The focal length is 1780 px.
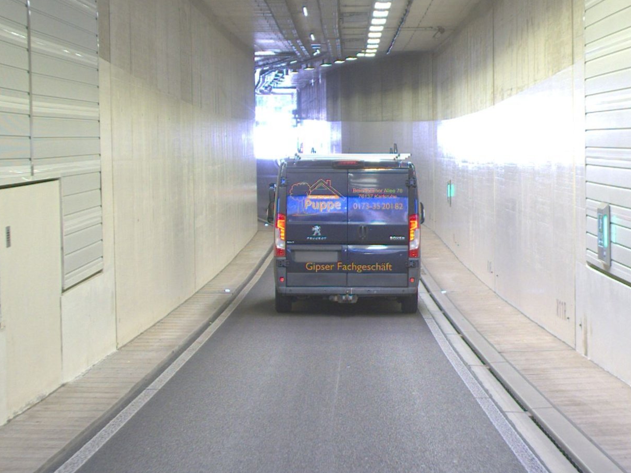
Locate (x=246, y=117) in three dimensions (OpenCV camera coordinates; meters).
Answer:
(-1.46, -2.52, 38.15)

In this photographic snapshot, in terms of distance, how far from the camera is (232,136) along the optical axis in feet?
112

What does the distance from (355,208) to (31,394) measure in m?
11.1

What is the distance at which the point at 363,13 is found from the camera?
1320 inches

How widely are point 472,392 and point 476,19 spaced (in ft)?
65.6

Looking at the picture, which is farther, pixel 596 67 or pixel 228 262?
pixel 228 262

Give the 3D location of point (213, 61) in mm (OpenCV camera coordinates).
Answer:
(-1695, -2887, 29692)

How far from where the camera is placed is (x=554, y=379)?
651 inches

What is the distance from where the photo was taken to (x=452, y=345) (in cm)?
2058

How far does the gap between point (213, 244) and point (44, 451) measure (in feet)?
58.6

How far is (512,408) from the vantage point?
47.1ft

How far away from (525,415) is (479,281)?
1843 cm

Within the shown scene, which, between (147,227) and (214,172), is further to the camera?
(214,172)

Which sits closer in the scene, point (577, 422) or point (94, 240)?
point (577, 422)

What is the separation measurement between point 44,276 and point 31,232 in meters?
0.59

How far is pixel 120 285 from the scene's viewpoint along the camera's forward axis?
59.4 feet

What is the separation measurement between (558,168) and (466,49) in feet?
64.7

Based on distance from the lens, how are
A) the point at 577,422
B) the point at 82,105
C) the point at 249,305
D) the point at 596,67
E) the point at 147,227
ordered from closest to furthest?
1. the point at 577,422
2. the point at 82,105
3. the point at 596,67
4. the point at 147,227
5. the point at 249,305

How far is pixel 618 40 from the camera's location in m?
16.3

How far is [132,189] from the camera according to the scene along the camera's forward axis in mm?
19129

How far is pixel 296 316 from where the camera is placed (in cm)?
2476

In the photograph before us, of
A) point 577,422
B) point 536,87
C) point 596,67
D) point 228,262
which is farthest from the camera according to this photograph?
point 228,262

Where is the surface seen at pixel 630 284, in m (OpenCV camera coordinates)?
(2.85, 0.43, 16.10)
